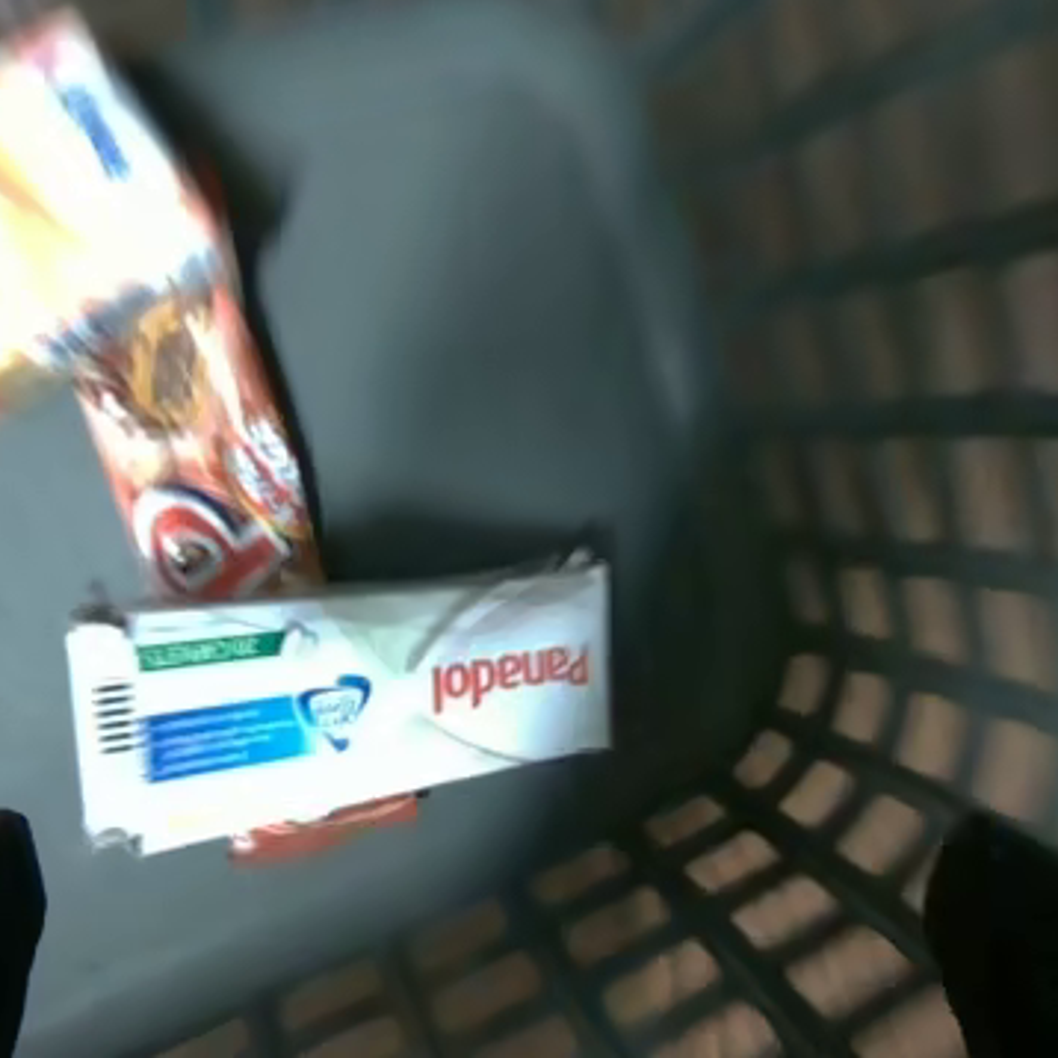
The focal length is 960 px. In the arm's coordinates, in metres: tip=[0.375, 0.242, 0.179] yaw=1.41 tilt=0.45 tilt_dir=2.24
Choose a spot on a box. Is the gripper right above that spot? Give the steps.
Box: at (276, 707)
Spot straight below the gripper: (302, 611)
Offset right in the picture ≈ -0.007 m
Offset up in the picture ≈ -0.019 m
Picture right, in the arm's axes = (cos(yaw), sin(yaw)) = (cos(1.41), sin(1.41)) = (0.160, 0.987)
Picture up, in the arm's axes = (-sin(yaw), cos(yaw)) = (-0.987, 0.160)
Move = offset right × picture right + offset up × picture up = -0.007 × (0.160, 0.987) + (-0.019) × (-0.987, 0.160) = (0.018, -0.010) m
Target = tip + move = (0.375, 0.242) + (0.018, -0.010) = (0.393, 0.232) m
Length of the move = √(0.018² + (-0.010)²) = 0.021 m
Lined up (within 0.02 m)? 0.021 ≥ 0.02, so no
